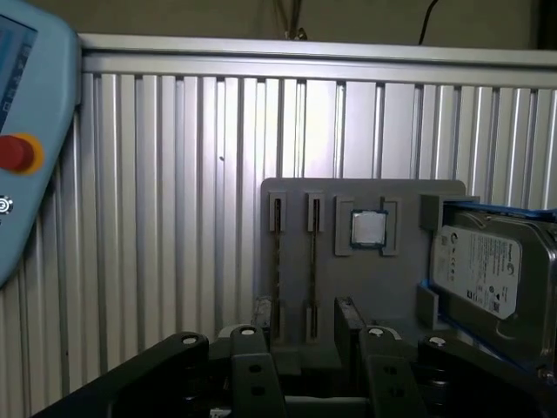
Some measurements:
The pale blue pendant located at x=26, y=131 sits 0.301 m from the camera.
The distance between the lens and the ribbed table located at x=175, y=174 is 0.342 m.
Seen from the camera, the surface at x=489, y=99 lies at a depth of 0.343 m.
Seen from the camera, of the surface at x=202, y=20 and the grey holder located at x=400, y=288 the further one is the surface at x=202, y=20.
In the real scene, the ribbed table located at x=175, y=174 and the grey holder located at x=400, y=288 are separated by 0.255 m, point to point.
